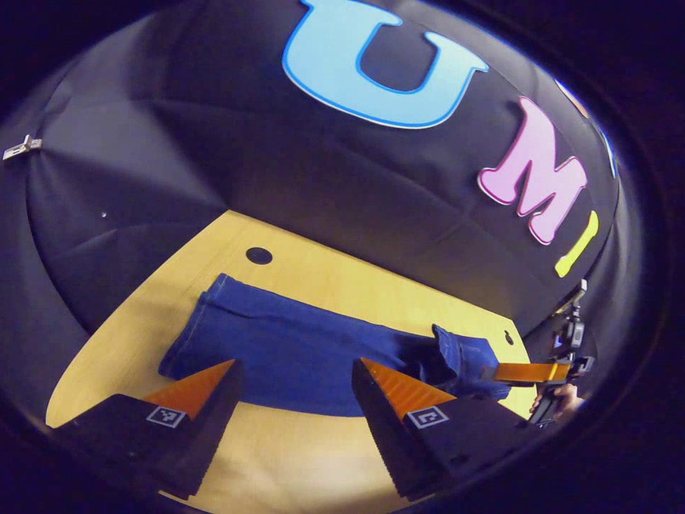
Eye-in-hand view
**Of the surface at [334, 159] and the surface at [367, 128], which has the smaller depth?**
The surface at [367, 128].

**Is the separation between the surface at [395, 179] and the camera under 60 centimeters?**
Yes.

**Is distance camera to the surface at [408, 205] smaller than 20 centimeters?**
No.

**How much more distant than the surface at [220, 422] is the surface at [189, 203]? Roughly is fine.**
About 29 centimeters.

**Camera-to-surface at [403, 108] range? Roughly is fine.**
About 27 centimeters.

